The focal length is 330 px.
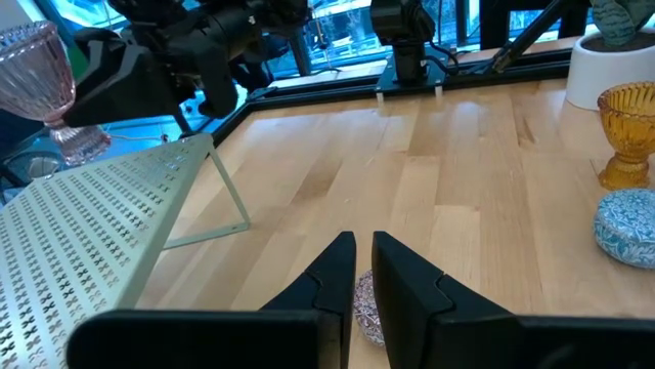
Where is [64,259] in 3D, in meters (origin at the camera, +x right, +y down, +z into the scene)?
(-0.197, 0.053, 0.243)

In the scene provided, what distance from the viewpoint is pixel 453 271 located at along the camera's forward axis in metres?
0.310

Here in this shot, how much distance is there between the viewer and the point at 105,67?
0.867ft

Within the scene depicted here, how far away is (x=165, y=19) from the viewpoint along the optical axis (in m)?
0.271

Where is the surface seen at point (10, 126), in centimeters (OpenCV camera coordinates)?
(-328.4, -62.9, 337.1)

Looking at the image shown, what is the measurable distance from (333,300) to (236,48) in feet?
1.074

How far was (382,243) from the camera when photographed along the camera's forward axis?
9.5 cm

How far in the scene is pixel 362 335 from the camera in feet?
0.941

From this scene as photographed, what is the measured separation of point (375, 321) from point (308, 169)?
30.1cm

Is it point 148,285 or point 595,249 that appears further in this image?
point 148,285

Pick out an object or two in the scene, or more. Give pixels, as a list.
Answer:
- patterned holder (365, 306)

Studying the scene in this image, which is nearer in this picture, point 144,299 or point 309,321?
point 309,321

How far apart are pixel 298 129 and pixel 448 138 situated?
0.284 meters

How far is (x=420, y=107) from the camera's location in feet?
1.917

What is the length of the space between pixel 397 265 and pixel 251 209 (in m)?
0.411

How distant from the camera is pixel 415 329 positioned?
0.215 feet

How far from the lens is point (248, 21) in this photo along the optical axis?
1.104ft

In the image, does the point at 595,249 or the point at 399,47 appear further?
the point at 399,47
